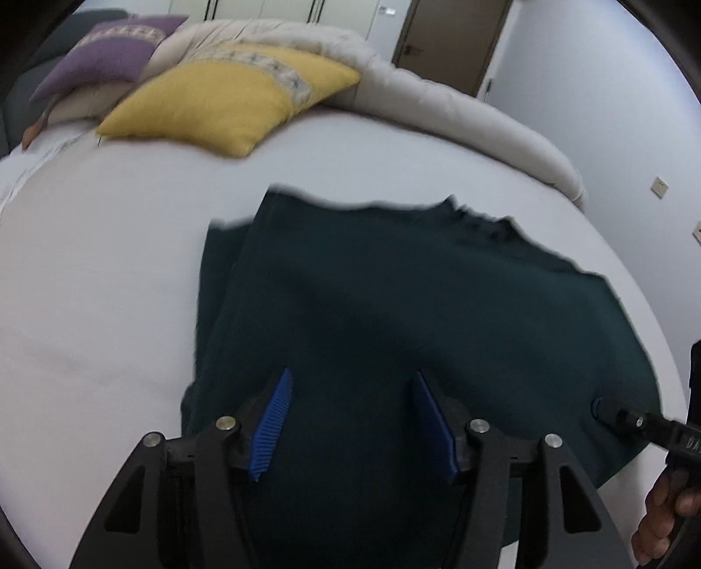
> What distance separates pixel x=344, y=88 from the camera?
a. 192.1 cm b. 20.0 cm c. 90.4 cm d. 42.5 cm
d
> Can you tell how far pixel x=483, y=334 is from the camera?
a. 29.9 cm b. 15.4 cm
b
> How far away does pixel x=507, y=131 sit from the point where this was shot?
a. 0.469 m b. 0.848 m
a
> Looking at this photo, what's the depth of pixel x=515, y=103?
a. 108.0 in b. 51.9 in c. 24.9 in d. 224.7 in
b
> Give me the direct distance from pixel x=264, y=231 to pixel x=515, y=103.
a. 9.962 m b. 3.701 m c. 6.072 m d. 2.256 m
d
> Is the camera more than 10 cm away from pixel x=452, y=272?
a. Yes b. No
a
